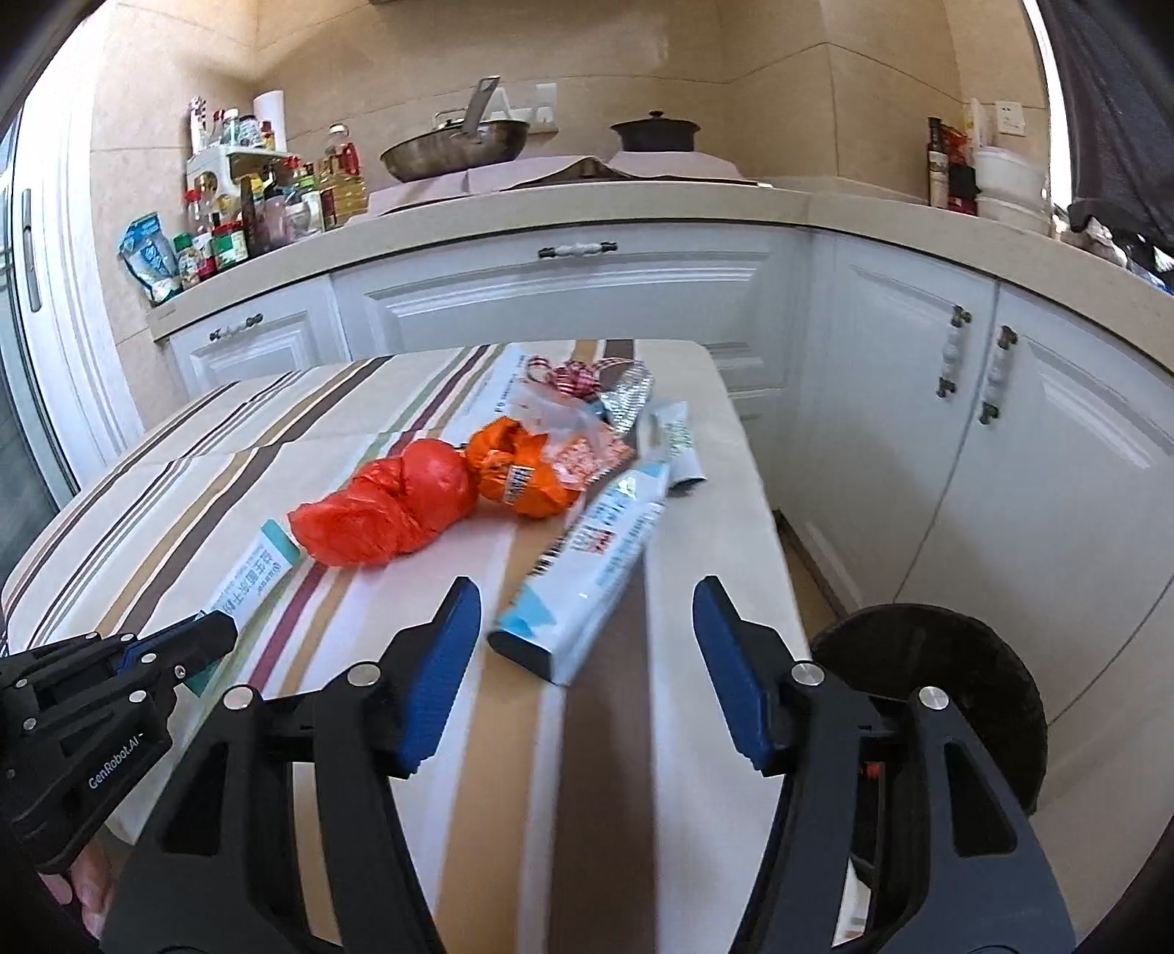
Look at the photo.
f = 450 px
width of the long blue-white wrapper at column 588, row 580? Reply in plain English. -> A grasp on the long blue-white wrapper at column 588, row 580 requires a jaw opening of about 3.0 cm.
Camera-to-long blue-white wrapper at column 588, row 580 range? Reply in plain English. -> The long blue-white wrapper at column 588, row 580 appears at a camera distance of 15.4 cm.
